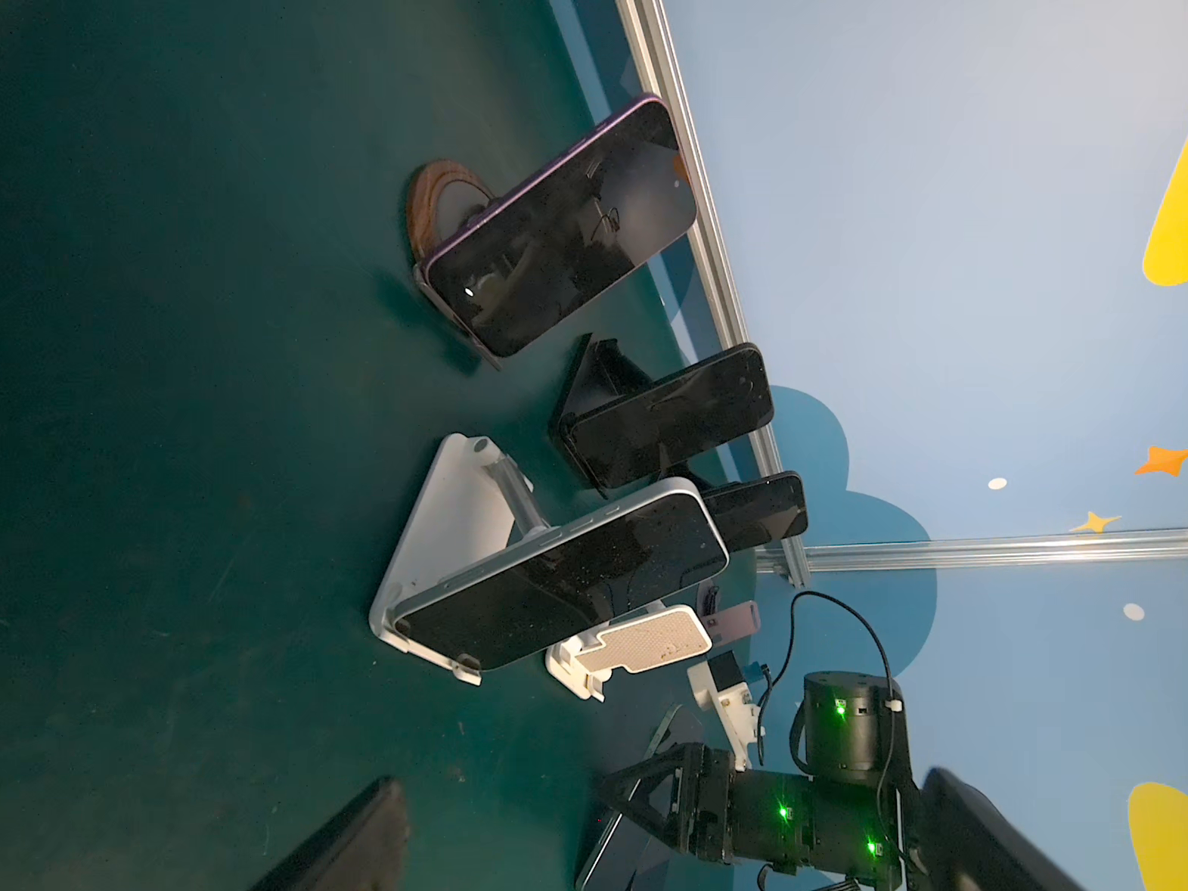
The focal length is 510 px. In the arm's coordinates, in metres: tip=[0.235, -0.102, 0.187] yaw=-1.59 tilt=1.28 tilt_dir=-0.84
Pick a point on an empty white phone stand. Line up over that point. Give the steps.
Empty white phone stand: at (631, 641)
Going straight down, the gripper lands at: (153, 711)
Gap right in the picture ~ 0.222 m
Gap up in the picture ~ 0.012 m
Picture right, in the arm's axes = (cos(yaw), sin(yaw)) = (cos(-1.59), sin(-1.59)) = (-0.019, -1.000)
Picture up, in the arm's axes = (-sin(yaw), cos(yaw)) = (1.000, -0.019)
Move = gap right * picture right + gap up * picture up = 0.222 * (-0.019, -1.000) + 0.012 * (1.000, -0.019) = (0.008, -0.222) m
Target = tip + move = (0.235, -0.102) + (0.008, -0.222) = (0.243, -0.324) m
Distance to move = sqrt(0.008**2 + (-0.222)**2) = 0.222 m
Lined up to begin with (within 0.02 m)? 0.222 >= 0.02, so no
